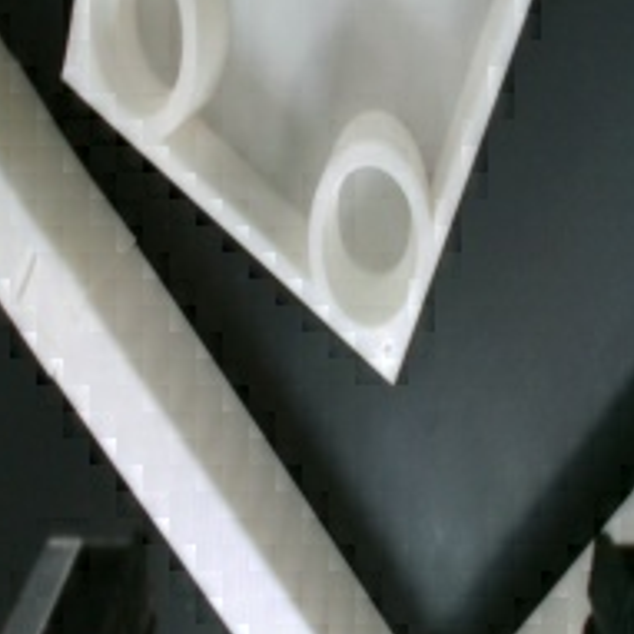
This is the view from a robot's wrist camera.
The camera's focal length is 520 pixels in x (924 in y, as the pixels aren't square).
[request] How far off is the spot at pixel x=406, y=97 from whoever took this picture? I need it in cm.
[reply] 15.3 cm
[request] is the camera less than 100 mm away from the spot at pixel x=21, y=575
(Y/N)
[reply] N
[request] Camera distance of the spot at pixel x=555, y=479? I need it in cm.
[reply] 17.3 cm
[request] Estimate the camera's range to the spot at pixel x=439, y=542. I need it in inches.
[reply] 7.3 in
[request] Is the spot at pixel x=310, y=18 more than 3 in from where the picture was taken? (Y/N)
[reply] Y
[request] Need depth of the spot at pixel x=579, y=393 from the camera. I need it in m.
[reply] 0.166 m
